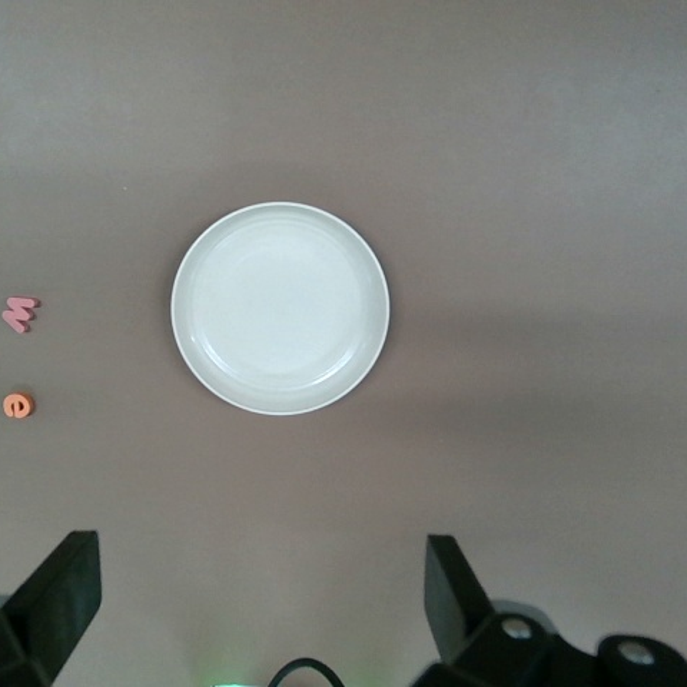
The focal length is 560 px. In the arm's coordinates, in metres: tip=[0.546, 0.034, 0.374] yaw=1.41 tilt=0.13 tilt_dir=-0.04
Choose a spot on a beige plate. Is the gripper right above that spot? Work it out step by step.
Beige plate: pixel (279, 307)
Going straight down, the gripper lands at: (282, 313)
Offset right in the image ~ -0.003 m
Offset up in the image ~ 0.006 m
Image right, in the arm's axes = (cos(yaw), sin(yaw)) = (cos(1.41), sin(1.41)) = (0.160, 0.987)
Image up, in the arm's axes = (-sin(yaw), cos(yaw)) = (-0.987, 0.160)
Move = offset right * image right + offset up * image up = -0.003 * (0.160, 0.987) + 0.006 * (-0.987, 0.160) = (-0.006, -0.002) m
Target = tip + move = (0.546, 0.034) + (-0.006, -0.002) = (0.540, 0.032) m
Length of the move = sqrt((-0.006)**2 + (-0.002)**2) = 0.006 m
Lined up (within 0.02 m)? 0.006 < 0.02, so yes
